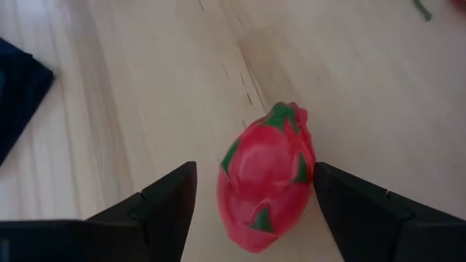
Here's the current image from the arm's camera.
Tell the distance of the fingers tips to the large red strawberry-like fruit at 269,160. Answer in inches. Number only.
0.4

